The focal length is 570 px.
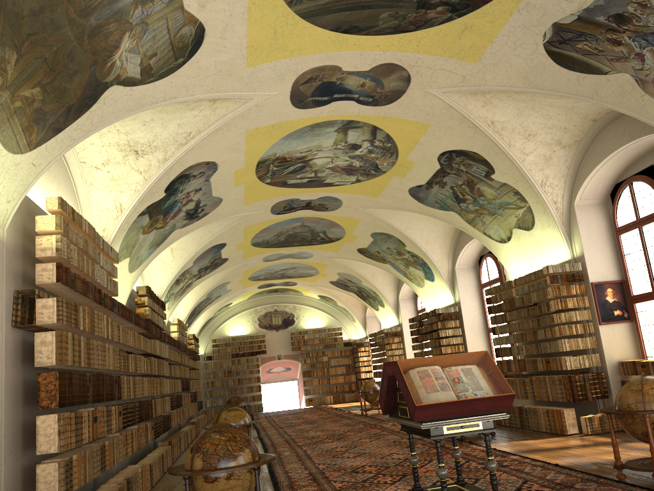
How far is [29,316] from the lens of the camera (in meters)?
8.30

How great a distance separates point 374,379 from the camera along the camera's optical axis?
3549 centimetres

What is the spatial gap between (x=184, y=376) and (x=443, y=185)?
1445 centimetres

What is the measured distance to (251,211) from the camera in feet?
60.0

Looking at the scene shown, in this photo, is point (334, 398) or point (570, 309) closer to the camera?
point (570, 309)

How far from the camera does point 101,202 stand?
38.7 feet

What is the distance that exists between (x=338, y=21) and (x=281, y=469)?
8.85 meters

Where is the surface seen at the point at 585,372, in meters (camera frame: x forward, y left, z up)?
(13.31, -6.07, -2.71)

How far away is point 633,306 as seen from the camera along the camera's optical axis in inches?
516

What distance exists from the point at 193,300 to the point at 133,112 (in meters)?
18.8

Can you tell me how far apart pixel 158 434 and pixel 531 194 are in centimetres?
1159

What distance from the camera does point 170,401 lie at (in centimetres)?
1876

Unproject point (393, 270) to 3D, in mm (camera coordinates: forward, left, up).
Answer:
(24837, -2927, -610)

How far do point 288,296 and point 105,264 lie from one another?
2756 cm

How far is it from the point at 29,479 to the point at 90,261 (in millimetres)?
3447

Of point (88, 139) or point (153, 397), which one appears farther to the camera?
point (153, 397)

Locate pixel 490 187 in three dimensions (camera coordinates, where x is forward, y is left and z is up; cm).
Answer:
(1473, -425, 180)

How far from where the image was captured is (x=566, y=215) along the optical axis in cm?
1386

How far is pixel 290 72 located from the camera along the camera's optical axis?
10464 mm

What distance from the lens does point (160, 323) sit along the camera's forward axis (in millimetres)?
17848

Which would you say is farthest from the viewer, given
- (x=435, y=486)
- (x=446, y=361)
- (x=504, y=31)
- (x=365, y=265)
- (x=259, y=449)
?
(x=365, y=265)

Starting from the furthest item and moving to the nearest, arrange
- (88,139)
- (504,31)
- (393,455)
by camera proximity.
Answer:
(393,455), (88,139), (504,31)
